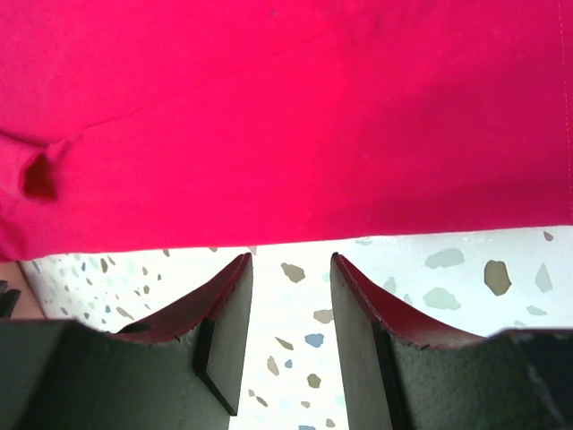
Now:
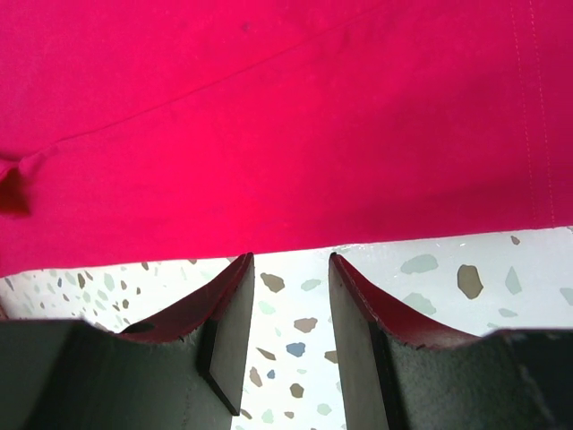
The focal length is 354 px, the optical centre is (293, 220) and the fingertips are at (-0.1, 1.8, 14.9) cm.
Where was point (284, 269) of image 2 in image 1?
[305, 259]
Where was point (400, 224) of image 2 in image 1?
[426, 217]
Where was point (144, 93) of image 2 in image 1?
[168, 80]
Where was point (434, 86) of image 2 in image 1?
[469, 74]
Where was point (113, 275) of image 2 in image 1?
[135, 261]
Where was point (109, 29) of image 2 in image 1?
[136, 16]
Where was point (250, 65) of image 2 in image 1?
[276, 52]
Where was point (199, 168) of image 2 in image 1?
[219, 157]
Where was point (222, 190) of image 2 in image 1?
[242, 179]
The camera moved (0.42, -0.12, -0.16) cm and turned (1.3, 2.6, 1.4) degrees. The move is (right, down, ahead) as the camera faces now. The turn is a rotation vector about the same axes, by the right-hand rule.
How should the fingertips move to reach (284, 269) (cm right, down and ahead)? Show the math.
Match in image 1: (305, 259)
Lens distortion: small
With the camera's turn undone = (305, 259) rotated by (-1.3, -2.6, -1.4) degrees = (290, 267)
Parallax in x = 290 - 284 = 6 px, too small to triangulate
Depth ≈ 24.5 cm
Right of the camera = (x - centre x) * depth / focal length = (284 - 293) * 24.5 / 354 = -0.6 cm
Down from the camera = (y - centre y) * depth / focal length = (269 - 220) * 24.5 / 354 = 3.4 cm
Offset = (right, down, depth) - fingertips = (-0.6, 3.4, 24.5) - (-0.1, 1.8, 14.9) = (-0.5, 1.6, 9.6) cm
Between the fingers? no
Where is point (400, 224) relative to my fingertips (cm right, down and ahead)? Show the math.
Match in image 1: (426, 217)
Lens distortion: small
With the camera's turn undone = (426, 217) rotated by (-1.3, -2.6, -1.4) degrees = (408, 222)
Parallax in x = 408 - 400 = 8 px, too small to triangulate
Depth ≈ 19.5 cm
Right of the camera = (x - centre x) * depth / focal length = (400 - 293) * 19.5 / 354 = 5.9 cm
Down from the camera = (y - centre y) * depth / focal length = (224 - 220) * 19.5 / 354 = 0.2 cm
Offset = (right, down, depth) - fingertips = (5.9, 0.2, 19.5) - (-0.1, 1.8, 14.9) = (6.0, -1.6, 4.6) cm
Between the fingers? no
